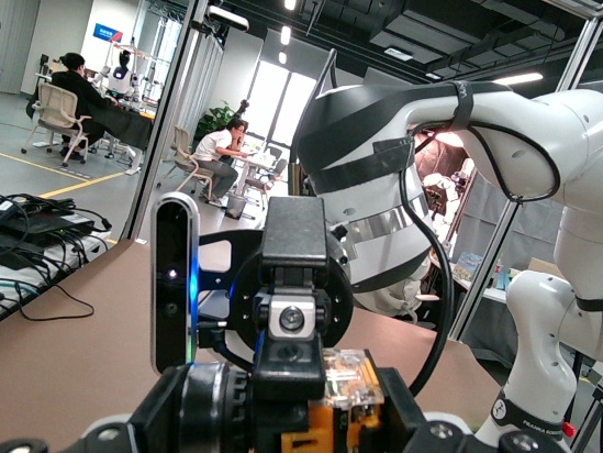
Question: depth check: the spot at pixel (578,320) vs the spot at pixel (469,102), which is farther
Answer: Between the spot at pixel (578,320) and the spot at pixel (469,102), the greater distance from the camera belongs to the spot at pixel (578,320).

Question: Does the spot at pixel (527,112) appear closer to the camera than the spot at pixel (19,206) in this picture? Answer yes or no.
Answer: yes

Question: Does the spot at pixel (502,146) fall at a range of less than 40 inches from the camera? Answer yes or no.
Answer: yes

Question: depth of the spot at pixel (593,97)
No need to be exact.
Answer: The picture puts the spot at pixel (593,97) at a depth of 19 inches.

